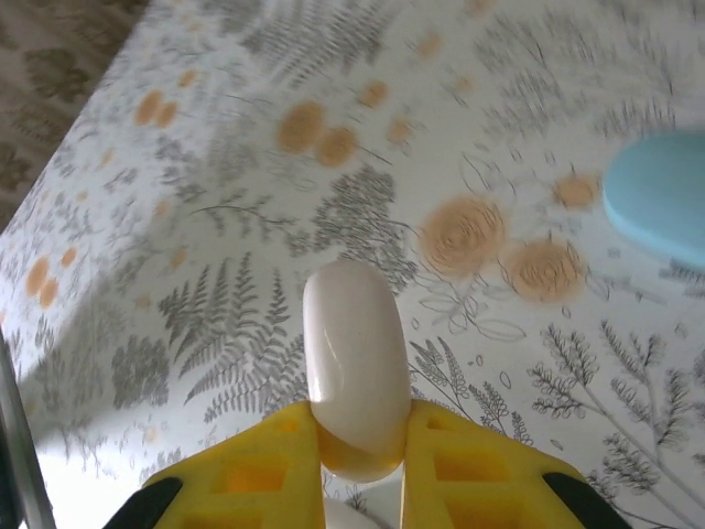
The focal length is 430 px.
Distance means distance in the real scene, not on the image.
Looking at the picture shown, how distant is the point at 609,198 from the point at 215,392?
22.7cm

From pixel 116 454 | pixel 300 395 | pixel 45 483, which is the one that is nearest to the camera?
pixel 300 395

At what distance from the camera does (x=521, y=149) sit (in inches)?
8.09

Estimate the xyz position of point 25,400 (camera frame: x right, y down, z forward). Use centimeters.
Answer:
(-28.4, 11.8, 36.6)

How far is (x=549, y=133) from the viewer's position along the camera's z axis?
0.20 m

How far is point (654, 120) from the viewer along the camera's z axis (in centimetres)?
17.9

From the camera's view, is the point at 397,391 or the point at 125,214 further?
the point at 125,214

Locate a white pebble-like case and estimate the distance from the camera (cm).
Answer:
(353, 341), 8.3 cm

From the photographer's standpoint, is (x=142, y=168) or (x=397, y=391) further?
(x=142, y=168)

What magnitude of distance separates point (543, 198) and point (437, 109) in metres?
0.08

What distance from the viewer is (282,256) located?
0.26m

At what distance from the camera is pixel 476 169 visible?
21.4cm

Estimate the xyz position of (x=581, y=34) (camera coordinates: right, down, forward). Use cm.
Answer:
(11.0, -11.2, 20.8)

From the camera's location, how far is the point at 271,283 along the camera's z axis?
0.26 metres

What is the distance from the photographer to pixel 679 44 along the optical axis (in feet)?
0.60

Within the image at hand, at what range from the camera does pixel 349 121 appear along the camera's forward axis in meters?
0.27

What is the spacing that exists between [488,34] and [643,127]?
10.2 cm

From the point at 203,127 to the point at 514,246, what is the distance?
0.28 metres
